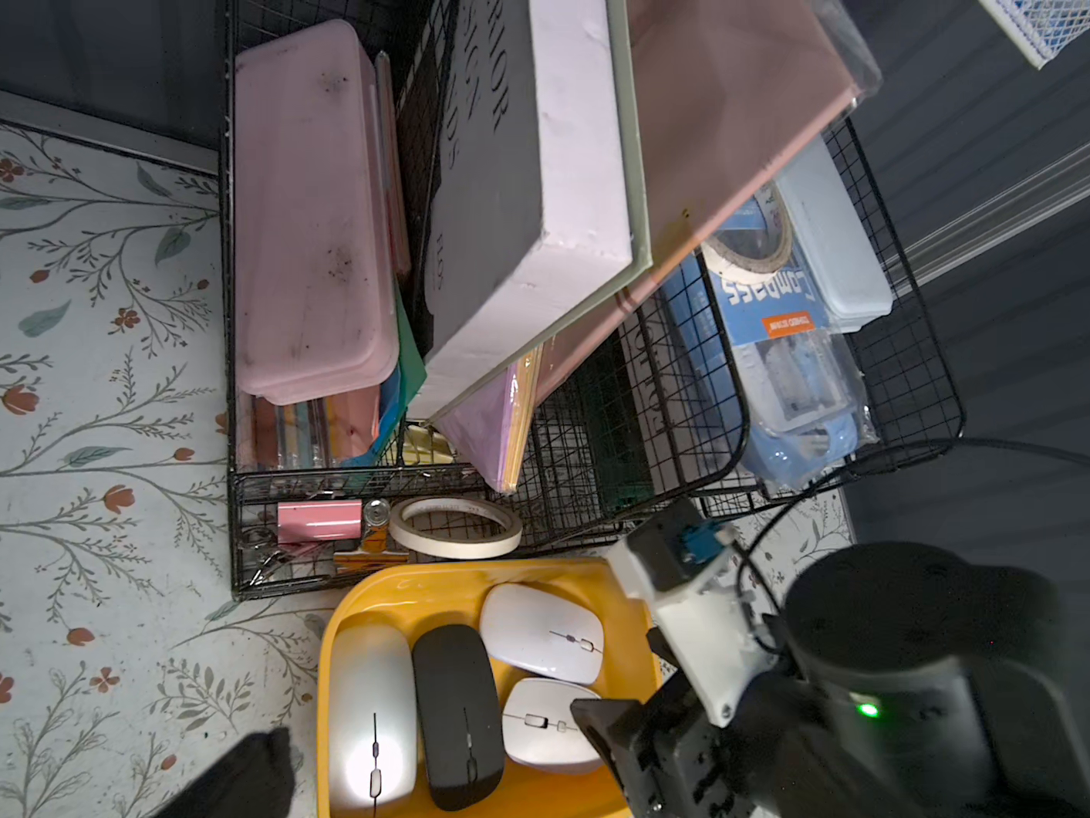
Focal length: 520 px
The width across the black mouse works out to 2 in.
